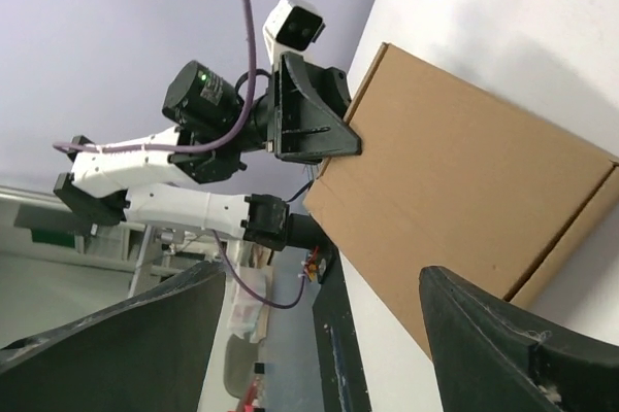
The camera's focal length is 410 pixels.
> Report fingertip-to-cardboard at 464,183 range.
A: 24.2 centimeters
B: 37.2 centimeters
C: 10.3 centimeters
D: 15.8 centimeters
D
